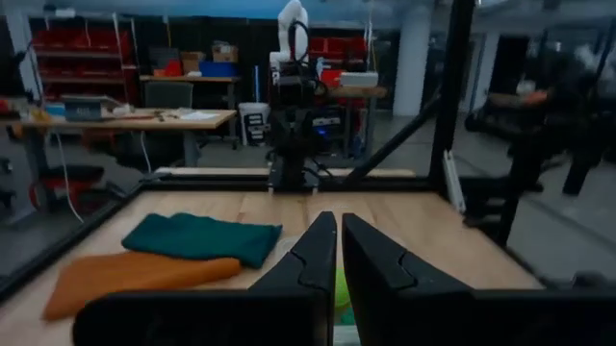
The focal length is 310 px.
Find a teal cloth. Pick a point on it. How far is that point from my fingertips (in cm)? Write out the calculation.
Where the fingertips would meet: pixel (338, 230), depth ≈ 11.0 cm
Teal cloth: pixel (185, 235), depth ≈ 52.8 cm
Ahead = object depth − fingertip depth = 52.8 − 11.0 = 41.8 cm
Right of the fingertips ≈ -22.2 cm
Down from the fingertips ≈ 8.4 cm
Straight-line distance = √(ahead² + right² + down²) = √(41.8² + (-22.2)² + 8.4²) = 48.1 cm
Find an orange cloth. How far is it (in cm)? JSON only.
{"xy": [97, 275], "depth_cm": 43.0}
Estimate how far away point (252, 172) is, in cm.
86.4
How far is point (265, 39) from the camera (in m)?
4.290
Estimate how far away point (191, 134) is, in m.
2.452
